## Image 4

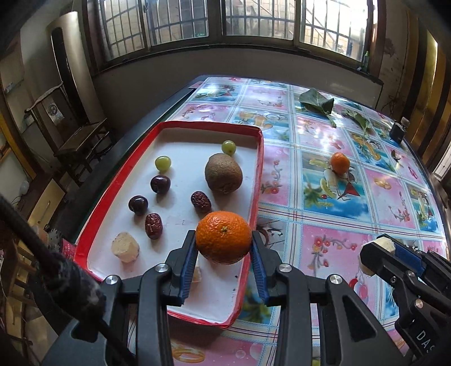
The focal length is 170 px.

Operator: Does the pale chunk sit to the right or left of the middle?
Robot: left
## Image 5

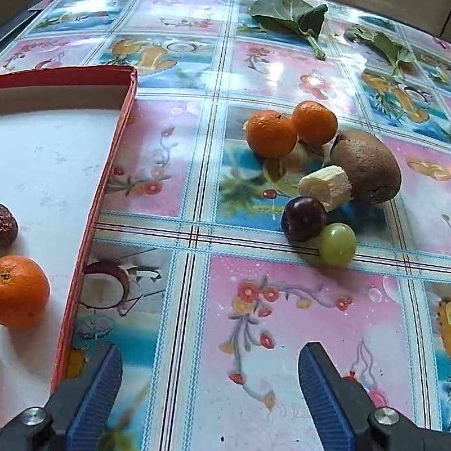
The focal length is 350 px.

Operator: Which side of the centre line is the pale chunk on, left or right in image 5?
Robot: right
